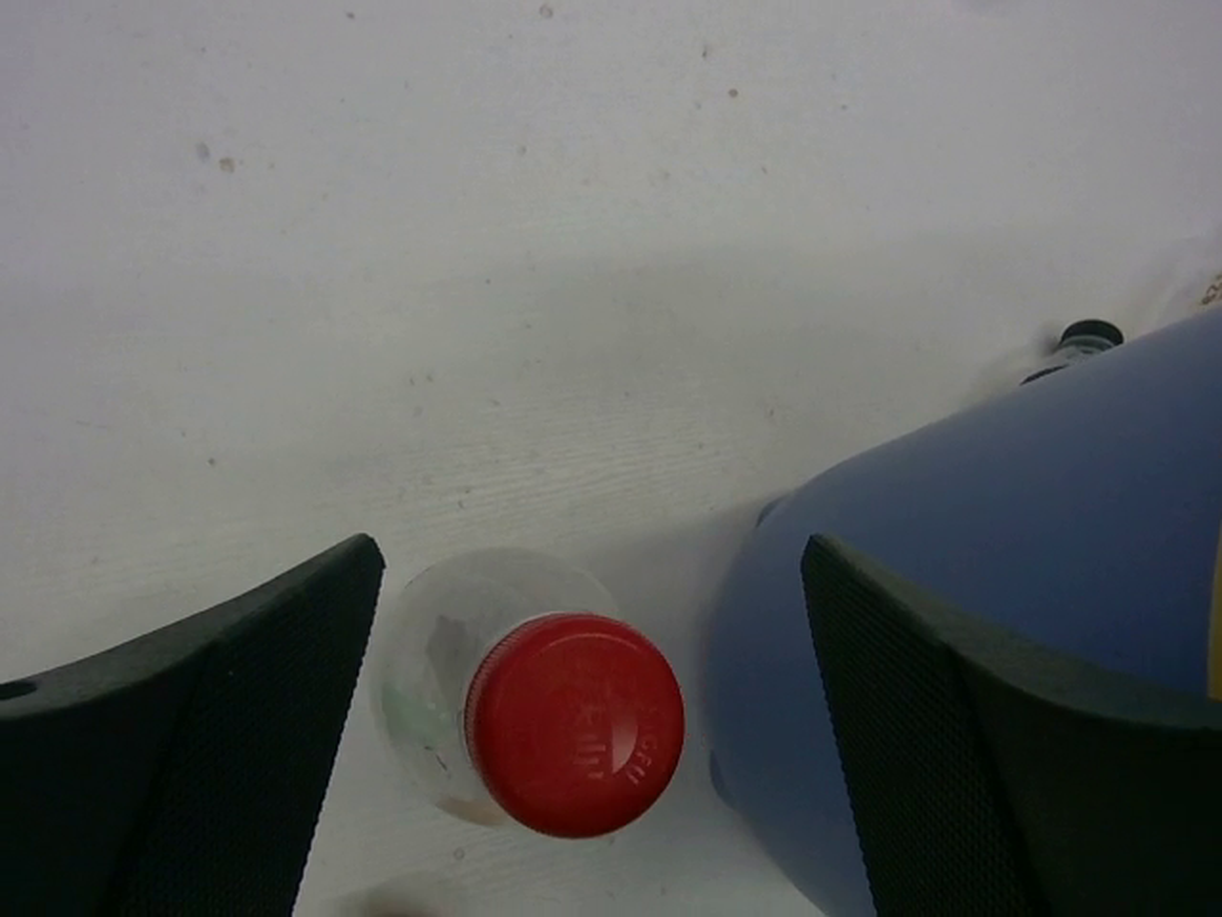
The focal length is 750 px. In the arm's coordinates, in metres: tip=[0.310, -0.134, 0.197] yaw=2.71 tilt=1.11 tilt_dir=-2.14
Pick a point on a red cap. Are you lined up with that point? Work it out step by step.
Red cap: pixel (573, 725)
Going straight down, the gripper lands at: (483, 622)
Offset right in the picture ≈ -0.010 m (as if seen from straight overhead; perspective puts the point's pixel right of the landing spot)
Offset up in the picture ≈ -0.022 m
Picture right, in the arm's axes = (cos(yaw), sin(yaw)) = (cos(2.71), sin(2.71)) = (-0.908, 0.418)
Picture up, in the arm's axes = (-sin(yaw), cos(yaw)) = (-0.418, -0.908)
Move = offset right × picture right + offset up × picture up = -0.010 × (-0.908, 0.418) + (-0.022) × (-0.418, -0.908) = (0.018, 0.016) m
Target = tip + move = (0.310, -0.134) + (0.018, 0.016) = (0.328, -0.118) m
Length of the move = √(0.018² + 0.016²) = 0.024 m
Lined up (within 0.02 m)? 0.024 ≥ 0.02, so no
